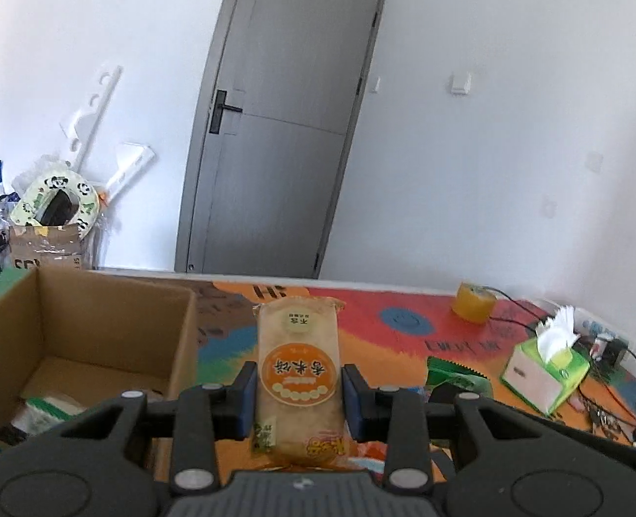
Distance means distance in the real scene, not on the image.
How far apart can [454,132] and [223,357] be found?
1228 millimetres

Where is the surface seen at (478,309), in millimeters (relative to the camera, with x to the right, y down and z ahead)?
(298, 91, 626)

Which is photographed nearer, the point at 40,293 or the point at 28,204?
the point at 40,293

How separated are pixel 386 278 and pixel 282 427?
1.522m

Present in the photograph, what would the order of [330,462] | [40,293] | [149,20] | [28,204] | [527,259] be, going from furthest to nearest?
[149,20], [28,204], [527,259], [40,293], [330,462]

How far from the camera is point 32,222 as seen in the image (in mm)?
1234

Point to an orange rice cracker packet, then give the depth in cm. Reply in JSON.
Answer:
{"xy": [297, 375], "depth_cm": 13.1}

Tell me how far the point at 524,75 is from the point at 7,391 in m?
1.369

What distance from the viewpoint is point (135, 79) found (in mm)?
1478

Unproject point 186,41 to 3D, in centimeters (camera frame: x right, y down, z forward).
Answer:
(-63.1, -109.0, 149.6)

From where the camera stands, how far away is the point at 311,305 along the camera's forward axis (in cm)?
15.0

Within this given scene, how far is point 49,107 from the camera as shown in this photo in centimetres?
133.8

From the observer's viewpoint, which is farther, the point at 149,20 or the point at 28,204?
the point at 149,20

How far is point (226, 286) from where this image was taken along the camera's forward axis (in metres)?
0.541

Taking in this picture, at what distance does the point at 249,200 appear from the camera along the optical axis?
195.0cm

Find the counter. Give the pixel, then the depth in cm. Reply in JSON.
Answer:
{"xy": [394, 305], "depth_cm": 61.8}

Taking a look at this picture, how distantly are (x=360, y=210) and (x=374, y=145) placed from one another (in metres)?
0.344

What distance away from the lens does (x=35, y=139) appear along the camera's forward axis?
1365mm

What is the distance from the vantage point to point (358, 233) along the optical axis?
1.875 meters
